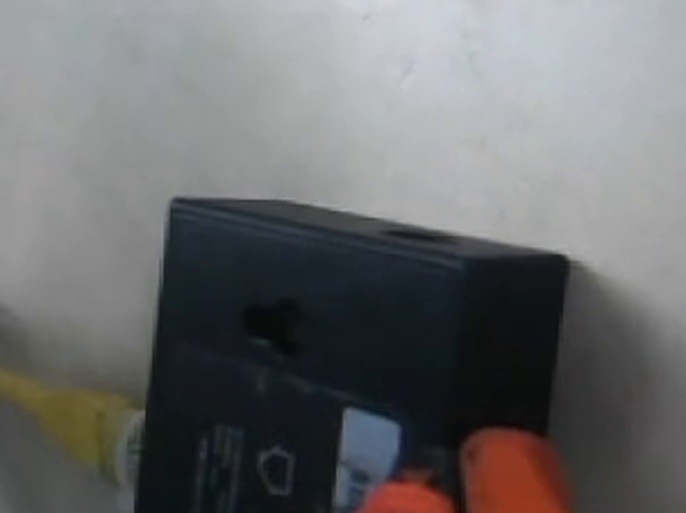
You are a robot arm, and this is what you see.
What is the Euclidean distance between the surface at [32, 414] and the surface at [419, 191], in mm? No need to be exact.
~98mm
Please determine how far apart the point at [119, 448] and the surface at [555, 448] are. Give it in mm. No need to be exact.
~71mm
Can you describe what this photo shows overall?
A dark, box-shaped object with a label and a keyhole-like opening on its face is seen close up against a pale, plain surface. Orange gripper tips are at the bottom of the view, and something yellow with a whitish end is at the lower left. The picture is rather blurry.
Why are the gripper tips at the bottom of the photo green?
They aren't green; they are orange.
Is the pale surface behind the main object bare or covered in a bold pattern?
It is bare, with only faint marks and shading.
